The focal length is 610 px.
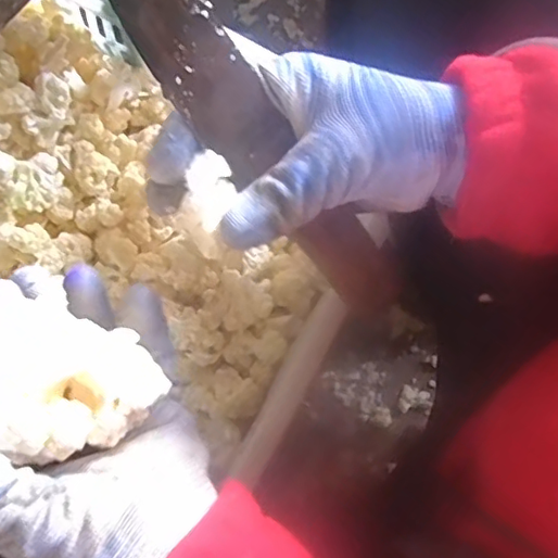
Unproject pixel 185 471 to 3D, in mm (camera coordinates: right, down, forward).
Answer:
(-37, 75, 247)

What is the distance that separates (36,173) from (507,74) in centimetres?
37.6

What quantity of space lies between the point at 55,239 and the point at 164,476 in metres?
0.321

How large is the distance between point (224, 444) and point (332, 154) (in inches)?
13.71

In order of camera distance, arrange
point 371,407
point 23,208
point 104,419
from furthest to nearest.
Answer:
point 371,407 > point 23,208 > point 104,419

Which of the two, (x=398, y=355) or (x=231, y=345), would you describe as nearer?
(x=231, y=345)

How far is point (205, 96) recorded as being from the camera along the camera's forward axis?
0.241 m

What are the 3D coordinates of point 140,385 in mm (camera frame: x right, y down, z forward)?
(-53, 41, 239)

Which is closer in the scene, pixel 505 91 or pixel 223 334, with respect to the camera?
pixel 505 91

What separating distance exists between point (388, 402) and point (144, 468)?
46.3cm

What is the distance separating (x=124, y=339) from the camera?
237 mm

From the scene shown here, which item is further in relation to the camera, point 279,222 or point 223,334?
point 223,334

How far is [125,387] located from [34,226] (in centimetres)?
30.0

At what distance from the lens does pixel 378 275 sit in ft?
0.965

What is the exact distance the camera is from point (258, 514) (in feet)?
0.826

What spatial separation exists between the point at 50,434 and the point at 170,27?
0.515ft

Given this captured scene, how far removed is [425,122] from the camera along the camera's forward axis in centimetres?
24.3

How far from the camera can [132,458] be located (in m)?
0.239

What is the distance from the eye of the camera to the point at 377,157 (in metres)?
0.240

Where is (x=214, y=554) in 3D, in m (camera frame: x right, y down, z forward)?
(-0.023, 0.099, 0.228)

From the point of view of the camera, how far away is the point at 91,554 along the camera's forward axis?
21.5 centimetres

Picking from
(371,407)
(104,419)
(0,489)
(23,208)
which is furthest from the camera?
(371,407)

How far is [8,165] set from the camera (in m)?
0.463
